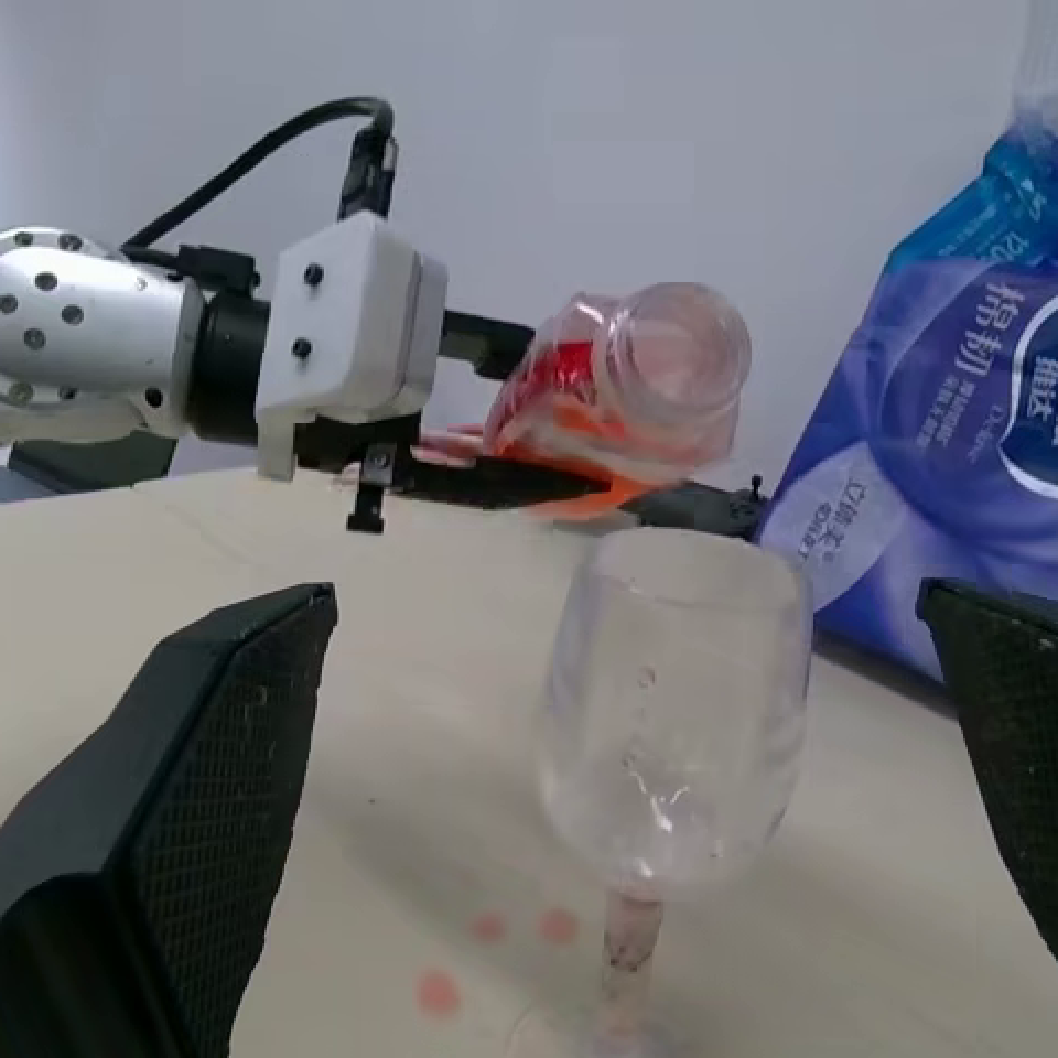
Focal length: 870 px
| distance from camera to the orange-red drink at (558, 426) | 10.2 inches |
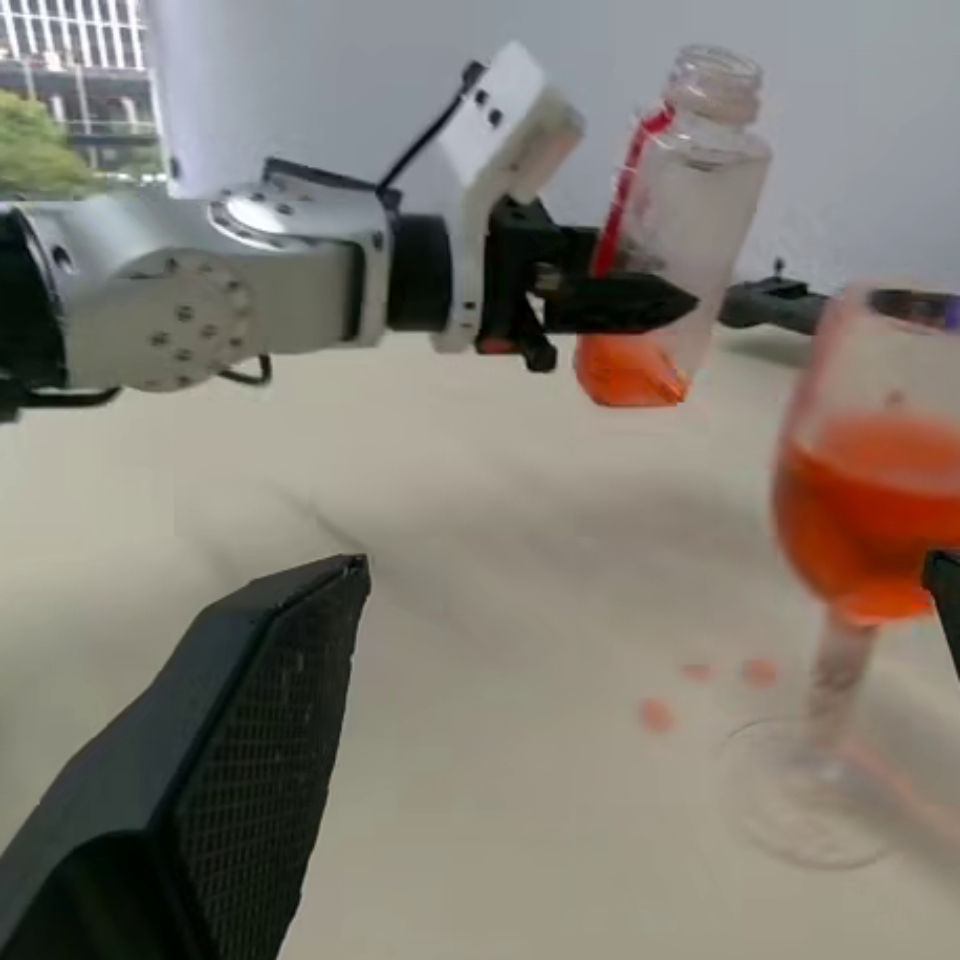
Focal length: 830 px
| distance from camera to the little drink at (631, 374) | 16.6 inches |
